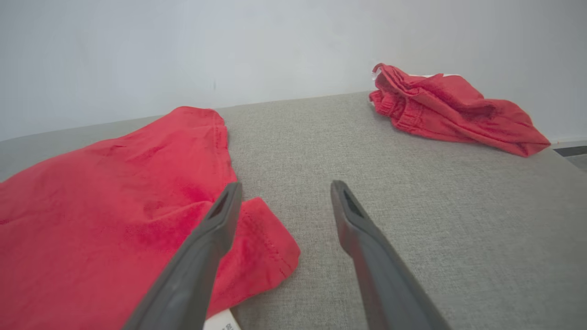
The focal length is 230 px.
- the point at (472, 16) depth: 44 cm
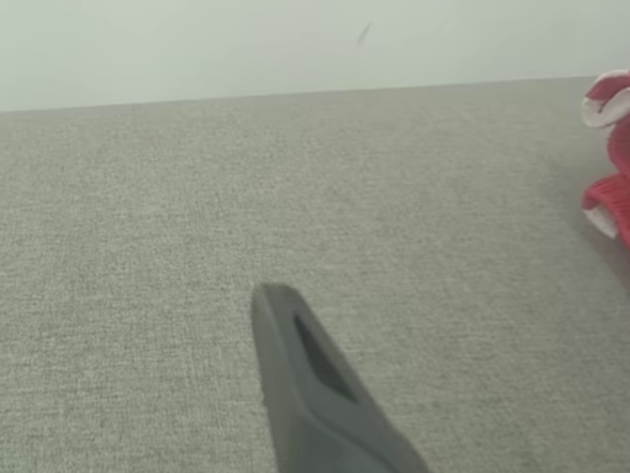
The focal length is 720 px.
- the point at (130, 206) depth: 33 cm
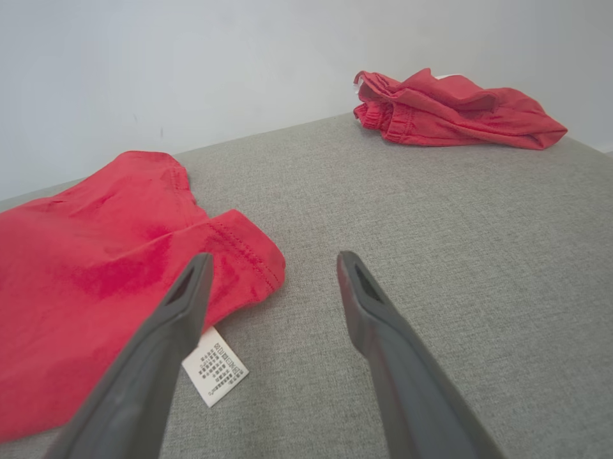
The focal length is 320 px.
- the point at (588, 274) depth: 17 cm
